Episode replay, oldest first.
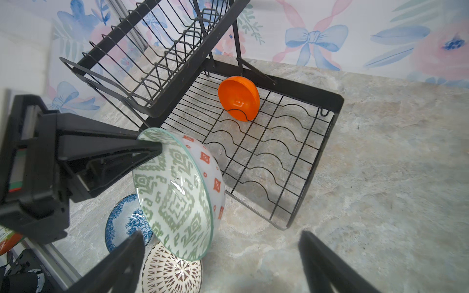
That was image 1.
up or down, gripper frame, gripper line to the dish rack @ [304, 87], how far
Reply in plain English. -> 3.2 centimeters up relative to the gripper axis.
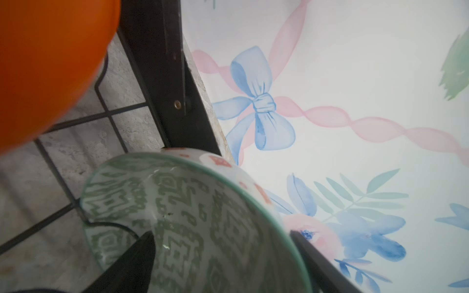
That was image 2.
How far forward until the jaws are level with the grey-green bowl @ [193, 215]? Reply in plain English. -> 3.0 centimeters more.
